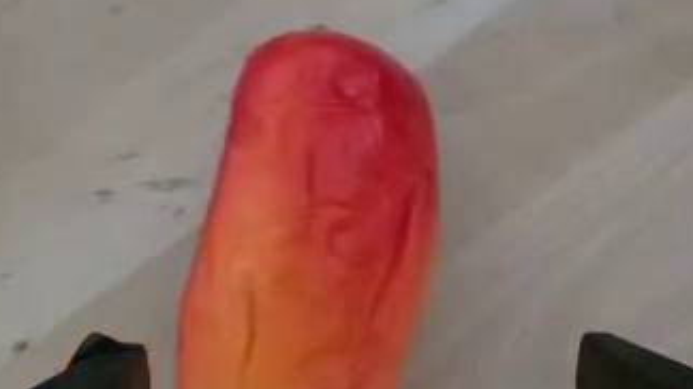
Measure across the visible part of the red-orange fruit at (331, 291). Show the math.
Physical span ≈ 5.0 cm
Edge pixels: (193, 256), (418, 314)
Apparent span = √((418 - 193)² + (314 - 256)²) = 232 px
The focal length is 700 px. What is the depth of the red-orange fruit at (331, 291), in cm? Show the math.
Depth = focal length × physical span / apparent span = 700 × 5.0 / 232 = 15.1 cm
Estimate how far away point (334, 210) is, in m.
0.14
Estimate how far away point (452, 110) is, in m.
0.20
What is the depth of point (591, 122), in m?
0.19
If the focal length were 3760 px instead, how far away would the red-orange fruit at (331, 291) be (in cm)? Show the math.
Depth = focal length × physical span / apparent span = 3760 × 5.0 / 232 = 81.0 cm
